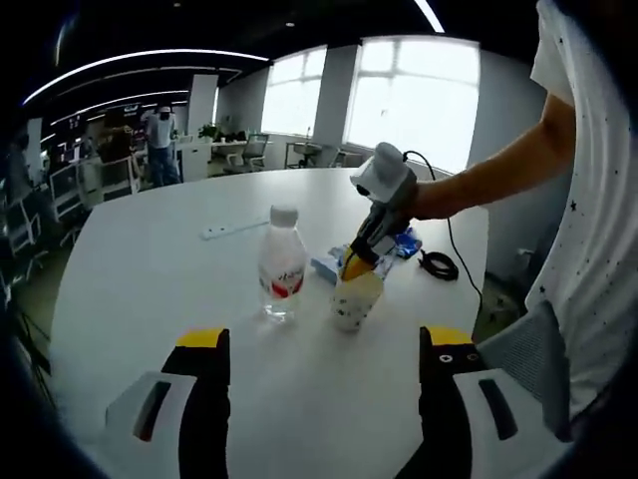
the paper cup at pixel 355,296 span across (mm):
59
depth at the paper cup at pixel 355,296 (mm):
266
